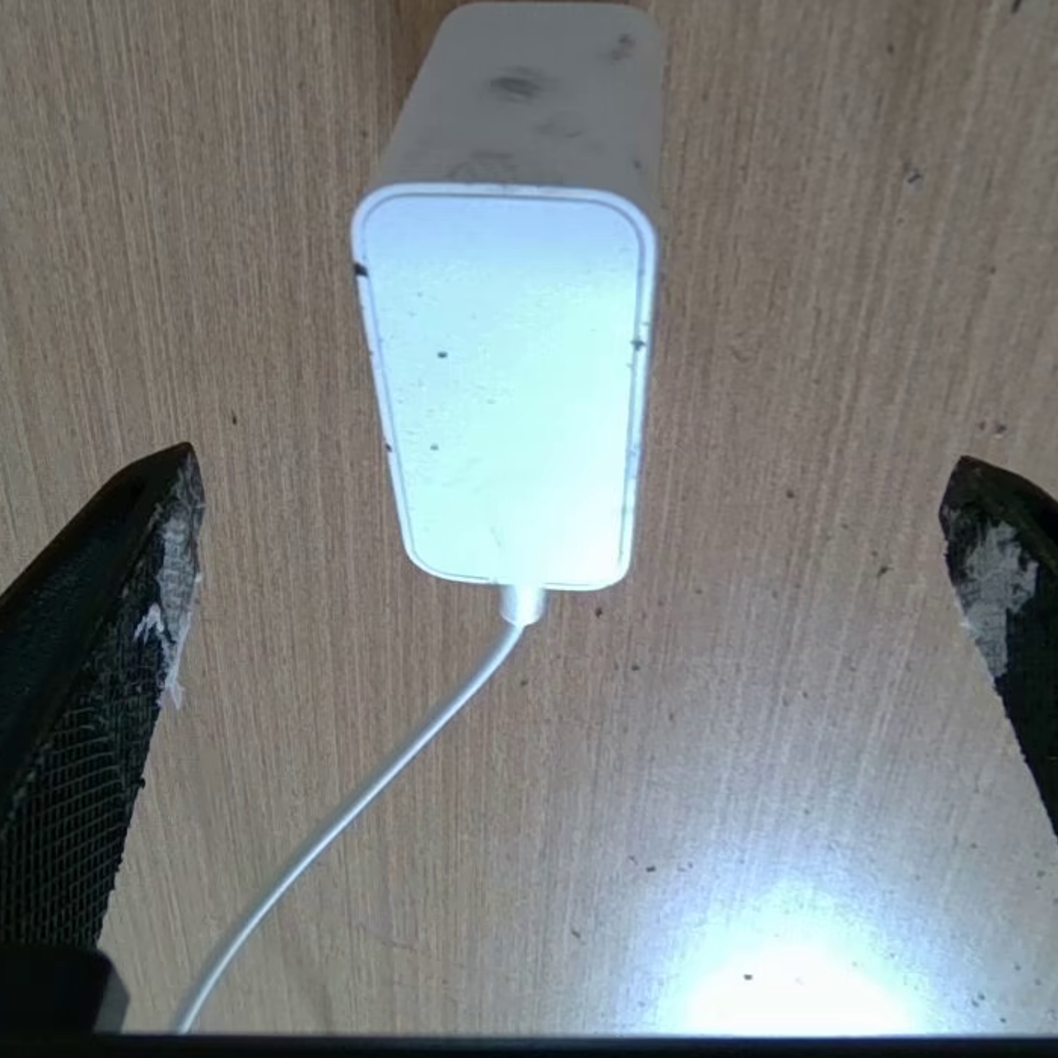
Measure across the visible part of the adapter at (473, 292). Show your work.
Physical size ≈ 2.9 cm
Edge pixels: (357, 289), (652, 298)
Apparent size = √((652 - 357)² + (298 - 289)²) = 295 px
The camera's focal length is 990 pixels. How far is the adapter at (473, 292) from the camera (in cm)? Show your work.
Distance = focal length × physical size / apparent size = 990 × 2.9 / 295 = 9.7 cm
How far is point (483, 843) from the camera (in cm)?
21.4
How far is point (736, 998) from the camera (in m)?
0.23
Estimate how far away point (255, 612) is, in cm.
19.1
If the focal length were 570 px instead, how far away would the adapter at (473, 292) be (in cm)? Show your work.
Distance = focal length × physical size / apparent size = 570 × 2.9 / 295 = 5.6 cm
